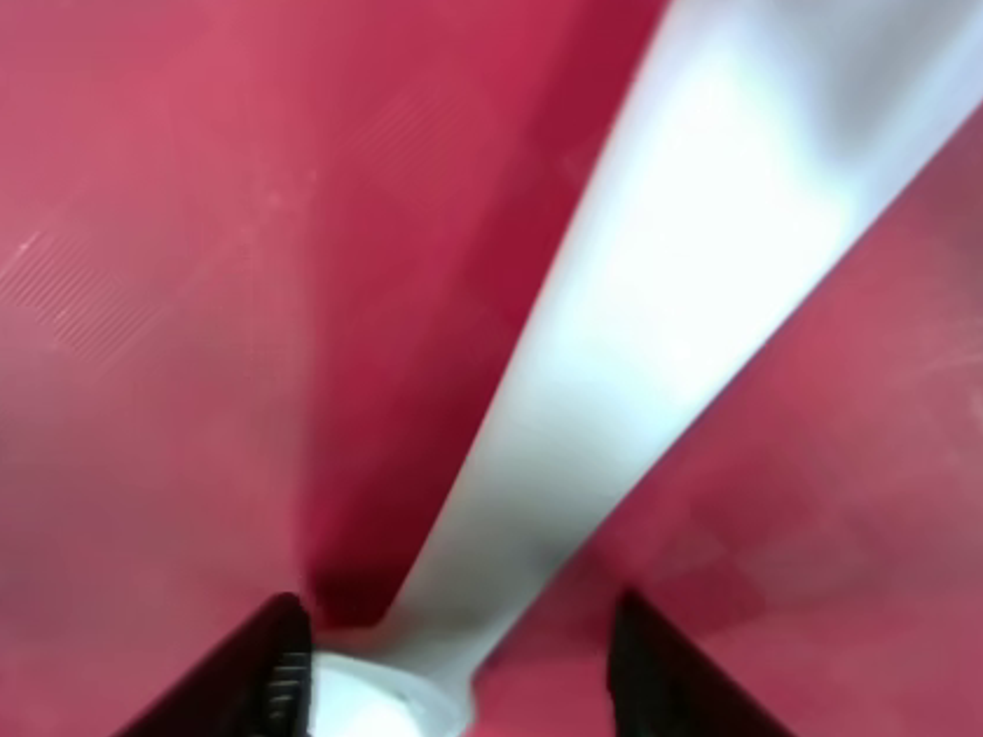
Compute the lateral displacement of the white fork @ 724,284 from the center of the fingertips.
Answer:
0.8 inches right
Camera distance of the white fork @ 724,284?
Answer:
2.3 inches
